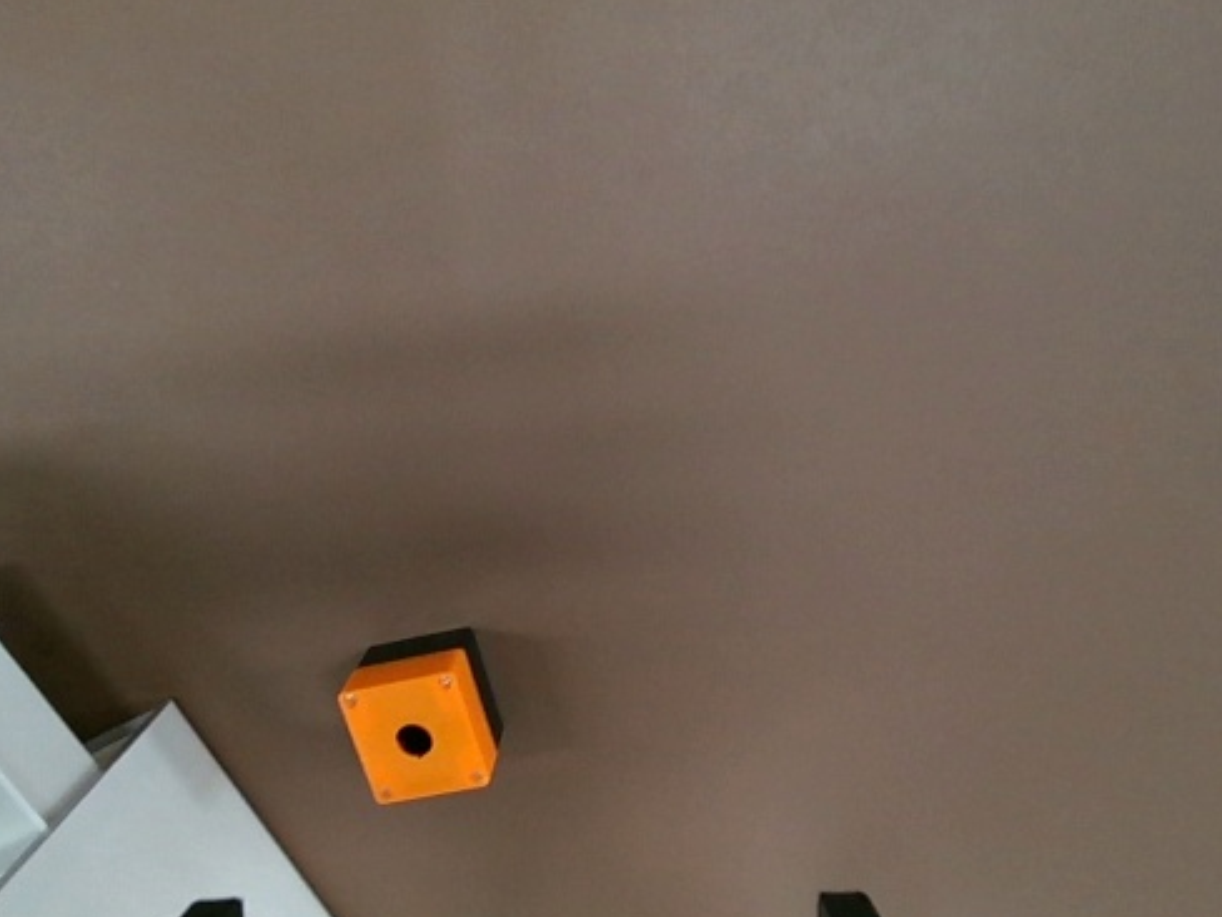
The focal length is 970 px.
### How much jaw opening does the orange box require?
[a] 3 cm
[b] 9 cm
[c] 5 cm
b

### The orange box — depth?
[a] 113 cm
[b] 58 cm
b

